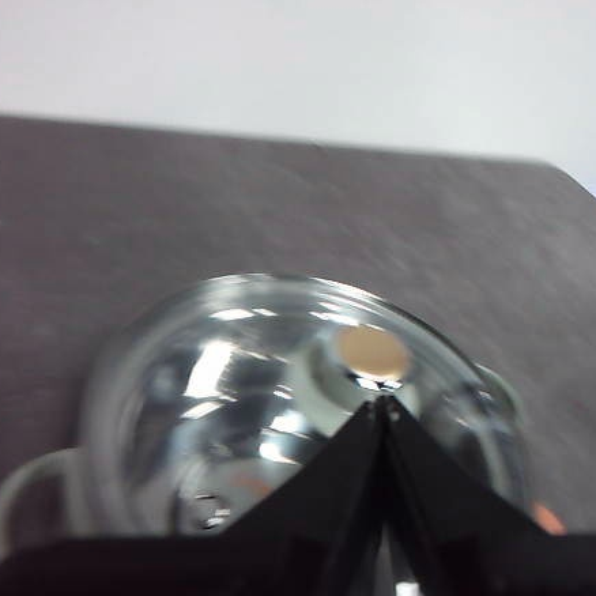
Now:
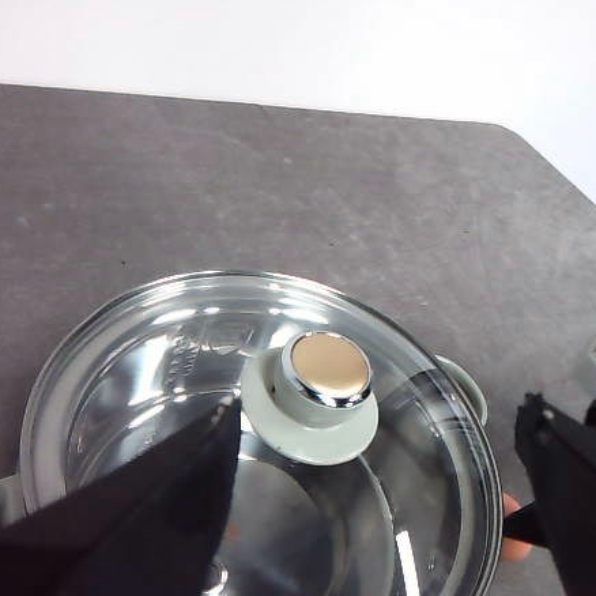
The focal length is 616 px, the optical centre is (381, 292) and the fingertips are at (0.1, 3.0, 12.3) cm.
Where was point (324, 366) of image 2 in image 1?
[367, 353]
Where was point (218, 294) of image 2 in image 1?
[268, 296]
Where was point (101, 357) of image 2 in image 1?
[159, 347]
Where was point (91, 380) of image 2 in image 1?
[150, 365]
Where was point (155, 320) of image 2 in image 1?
[210, 316]
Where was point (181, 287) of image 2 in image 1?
[234, 287]
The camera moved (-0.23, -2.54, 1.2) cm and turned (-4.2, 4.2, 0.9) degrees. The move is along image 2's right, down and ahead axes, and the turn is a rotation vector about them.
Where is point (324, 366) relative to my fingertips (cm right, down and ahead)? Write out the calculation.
Match in image 1: (367, 353)
Lens distortion: small
Corrected for the turn = (367, 353) rotated by (4.2, -4.2, -0.9) degrees = (322, 308)
Shift in y = 308 - 366 = -58 px
Pixels from centre = 308 - 292 = 16 px
Depth = (focal length * move down - pixels from centre * move ahead) / shift = (616 * (-2.54) - 16 * 1.2) / (-58) = (-1564.64 - 19.2) / (-58) = -1583.84 / (-58) = 27.3 cm
Right of the camera = (x - centre x) * depth / focal length = (324 - 381) * 27.3 / 616 = -2.5 cm
Down from the camera = (y - centre y) * depth / focal length = (366 - 292) * 27.3 / 616 = 3.3 cm
From the fingertips = (right, down, depth) - fingertips = (-2.5, 3.3, 27.3) - (0.1, 3.0, 12.3) = (-2.6, 0.3, 15.0) cm
Would the fingertips close on that exact spot? no
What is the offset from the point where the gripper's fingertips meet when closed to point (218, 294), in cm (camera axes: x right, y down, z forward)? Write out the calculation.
Match in image 1: (268, 296)
Lens distortion: small
Corrected for the turn = (268, 296) rotated by (4.2, -4.2, -0.9) degrees = (220, 253)
Shift in y = 253 - 294 = -41 px
Pixels from centre = 253 - 292 = -39 px
Depth = (focal length * move down - pixels from centre * move ahead) / shift = (616 * (-2.54) - (-39) * 1.2) / (-41) = (-1564.64 - (-46.8)) / (-41) = -1517.84 / (-41) = 37.0 cm
Right of the camera = (x - centre x) * depth / focal length = (218 - 381) * 37.0 / 616 = -9.8 cm
Down from the camera = (y - centre y) * depth / focal length = (294 - 292) * 37.0 / 616 = 0.1 cm
From the fingertips = (right, down, depth) - fingertips = (-9.8, 0.1, 37.0) - (0.1, 3.0, 12.3) = (-9.9, -2.9, 24.7) cm
Would the fingertips close on that exact spot? no
